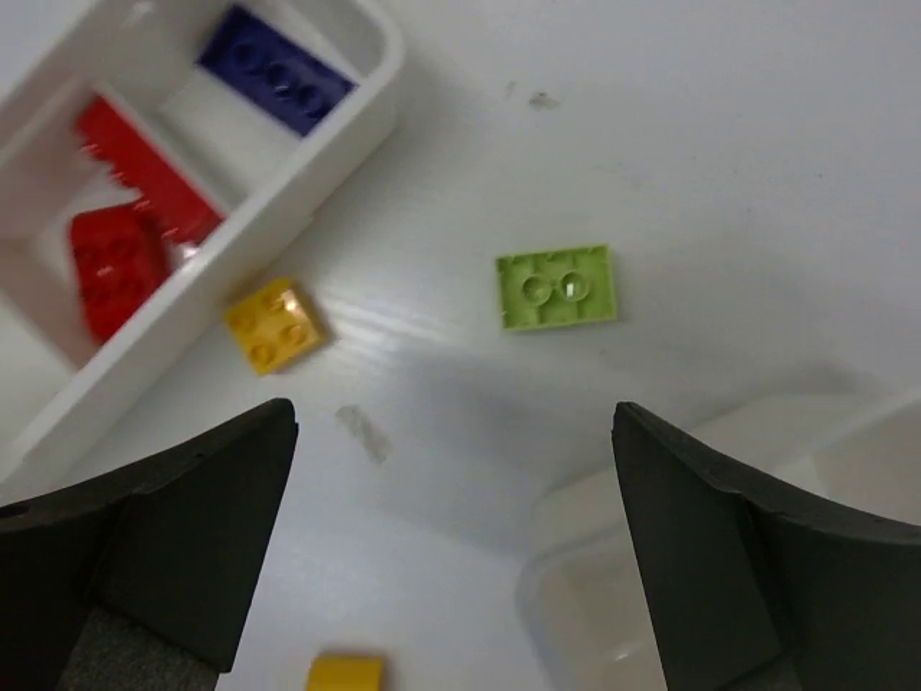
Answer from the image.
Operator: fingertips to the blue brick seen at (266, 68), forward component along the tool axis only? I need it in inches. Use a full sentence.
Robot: Measured along the approach axis, the fingertips are short of the blue brick seen at (266, 68) by 6.0 inches.
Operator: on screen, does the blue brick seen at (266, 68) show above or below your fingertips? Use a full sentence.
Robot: In the photo, the blue brick seen at (266, 68) is above the fingertips.
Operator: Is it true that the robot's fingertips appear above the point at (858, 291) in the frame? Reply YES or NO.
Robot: NO.
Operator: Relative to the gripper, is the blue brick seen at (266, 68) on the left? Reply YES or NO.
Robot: YES.
